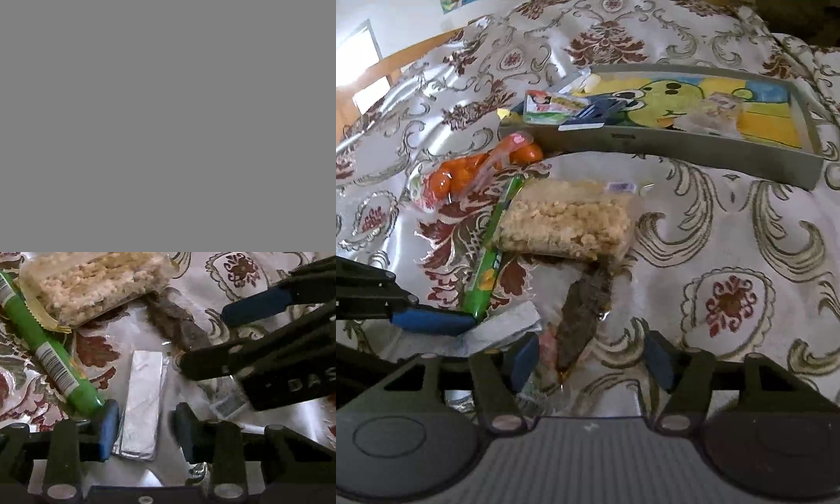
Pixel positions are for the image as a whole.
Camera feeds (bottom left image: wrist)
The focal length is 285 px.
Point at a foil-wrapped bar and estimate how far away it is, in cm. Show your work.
Position in the image: (143, 402)
Endpoints: (126, 401), (160, 408)
Apparent size = sqrt((160 - 126)**2 + (408 - 401)**2) = 35 px
Physical size ~ 1.9 cm
Distance = focal length * physical size / apparent size = 285 * 1.9 / 35 = 15.5 cm
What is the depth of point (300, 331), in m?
0.11
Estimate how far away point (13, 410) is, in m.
0.14
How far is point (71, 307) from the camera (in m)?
0.17
